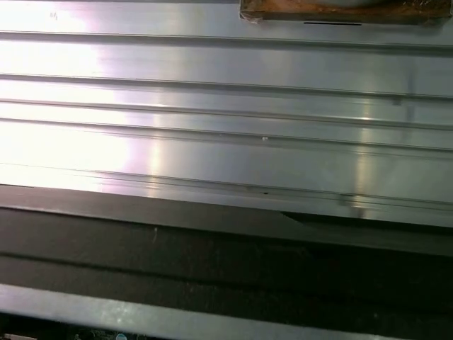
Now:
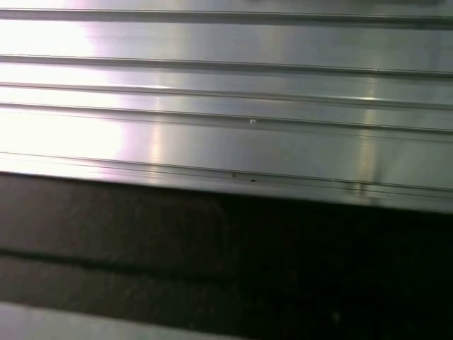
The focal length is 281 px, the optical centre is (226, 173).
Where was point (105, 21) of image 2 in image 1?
[108, 41]
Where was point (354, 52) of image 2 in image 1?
[351, 75]
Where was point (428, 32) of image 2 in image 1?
[419, 58]
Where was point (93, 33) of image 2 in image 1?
[95, 55]
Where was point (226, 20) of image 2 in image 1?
[228, 42]
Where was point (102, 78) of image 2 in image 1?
[104, 96]
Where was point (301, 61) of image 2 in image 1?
[301, 83]
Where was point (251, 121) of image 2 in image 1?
[252, 140]
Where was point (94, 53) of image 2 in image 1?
[95, 73]
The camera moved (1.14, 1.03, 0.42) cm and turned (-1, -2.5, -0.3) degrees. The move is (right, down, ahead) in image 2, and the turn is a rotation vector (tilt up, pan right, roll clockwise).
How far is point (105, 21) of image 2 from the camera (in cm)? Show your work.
Match in image 1: (108, 41)
Lens distortion: small
Without the rotation = (108, 41) rotated by (1, 2.5, 0.3) degrees = (122, 37)
Shift in x = 122 - 105 = 17 px
Pixels from centre = 122 - 226 = -104 px
Depth = (focal length · move right - pixels from centre · move ahead) / shift = (281 · 1.14 - (-104) · 0.42) / 17 = (320.34 - (-43.68)) / 17 = 364.02 / 17 = 21.4 cm
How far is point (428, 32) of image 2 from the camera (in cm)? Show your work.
Match in image 1: (419, 58)
Lens distortion: small
Without the rotation = (419, 58) rotated by (1, 2.5, 0.3) degrees = (440, 50)
Shift in y = 50 - 32 = 18 px
Pixels from centre = 50 - 173 = -123 px
Depth = (focal length · move down - pixels from centre · move ahead) / shift = (281 · 1.03 - (-123) · 0.42) / 18 = (289.43 - (-51.66)) / 18 = 341.09 / 18 = 18.9 cm
